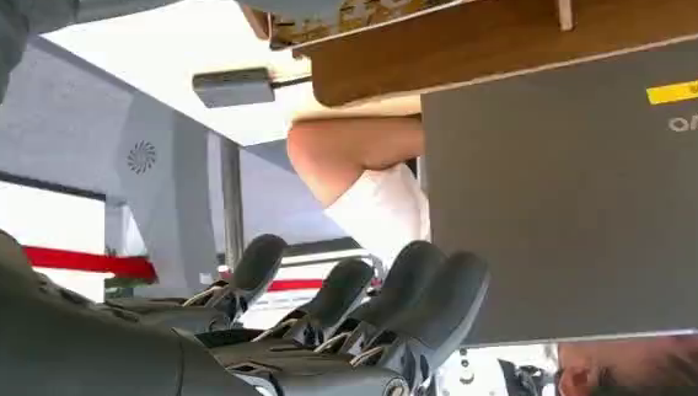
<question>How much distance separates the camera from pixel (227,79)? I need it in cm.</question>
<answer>roughly 54.8 centimetres</answer>
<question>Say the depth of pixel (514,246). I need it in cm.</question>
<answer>roughly 31.3 centimetres</answer>
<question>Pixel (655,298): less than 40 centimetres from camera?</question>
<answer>yes</answer>
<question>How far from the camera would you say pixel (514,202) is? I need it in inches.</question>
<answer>roughly 12.8 inches</answer>
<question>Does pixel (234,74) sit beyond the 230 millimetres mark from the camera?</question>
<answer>yes</answer>
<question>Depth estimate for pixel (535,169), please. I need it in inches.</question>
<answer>roughly 13.0 inches</answer>
